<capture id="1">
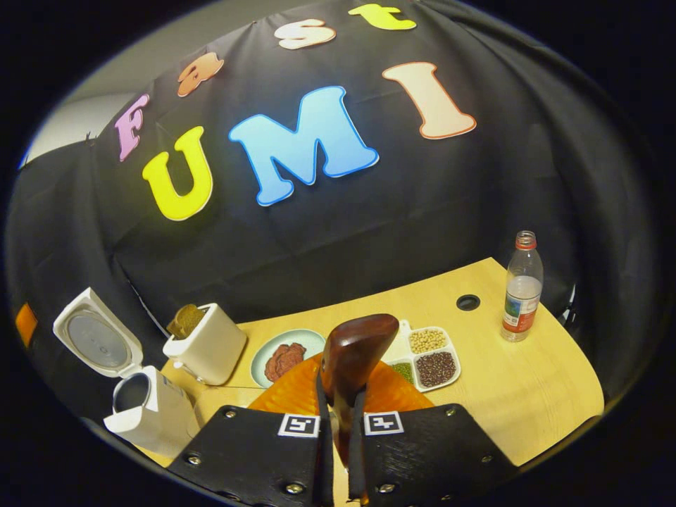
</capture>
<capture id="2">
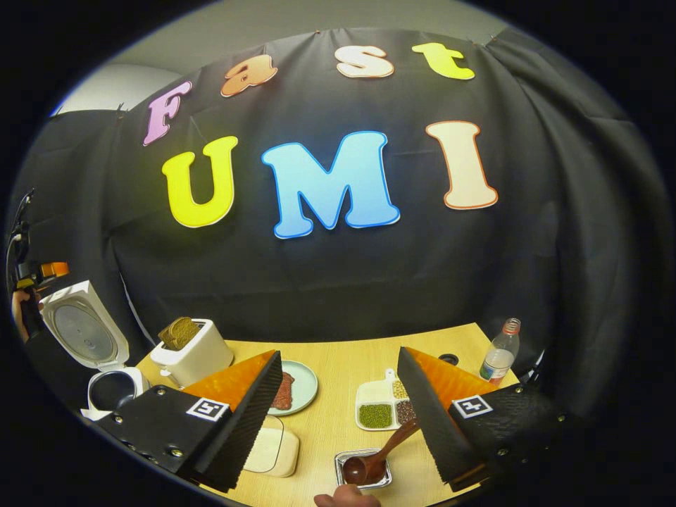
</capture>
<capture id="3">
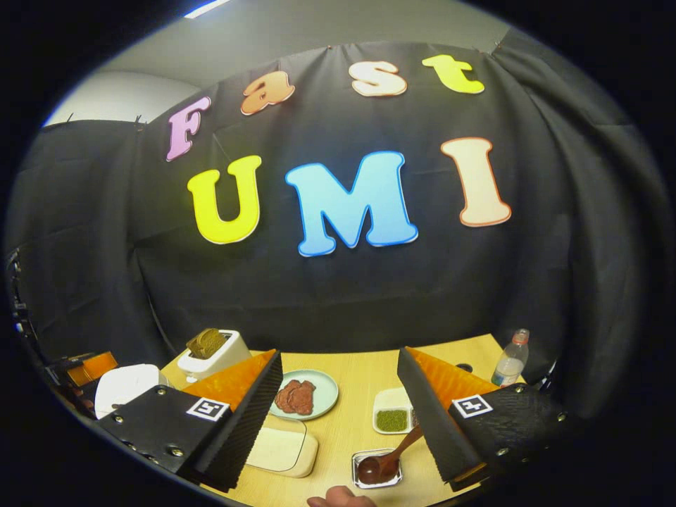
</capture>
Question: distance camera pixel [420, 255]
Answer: roughly 0.586 metres

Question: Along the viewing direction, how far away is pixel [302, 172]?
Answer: roughly 0.611 metres

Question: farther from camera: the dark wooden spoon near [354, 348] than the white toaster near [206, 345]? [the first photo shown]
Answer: no

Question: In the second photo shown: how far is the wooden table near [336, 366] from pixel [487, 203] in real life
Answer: roughly 0.637 metres

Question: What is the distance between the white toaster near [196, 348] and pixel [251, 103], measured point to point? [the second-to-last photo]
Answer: roughly 0.803 metres

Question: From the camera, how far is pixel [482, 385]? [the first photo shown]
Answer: roughly 0.240 metres

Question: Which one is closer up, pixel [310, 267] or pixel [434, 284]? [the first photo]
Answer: pixel [434, 284]

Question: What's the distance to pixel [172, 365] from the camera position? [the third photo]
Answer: roughly 0.588 metres

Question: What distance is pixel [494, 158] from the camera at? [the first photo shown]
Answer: roughly 0.435 metres

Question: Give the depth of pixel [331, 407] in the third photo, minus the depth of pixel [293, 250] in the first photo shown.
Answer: -0.208 metres

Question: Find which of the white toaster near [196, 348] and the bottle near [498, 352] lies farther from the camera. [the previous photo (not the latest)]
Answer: the white toaster

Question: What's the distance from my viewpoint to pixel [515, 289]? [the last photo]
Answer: roughly 0.534 metres

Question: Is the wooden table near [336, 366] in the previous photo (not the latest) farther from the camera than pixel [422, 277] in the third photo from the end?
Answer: no

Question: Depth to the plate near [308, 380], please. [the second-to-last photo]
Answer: roughly 0.446 metres

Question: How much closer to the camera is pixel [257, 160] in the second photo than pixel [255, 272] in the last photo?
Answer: 0.120 metres

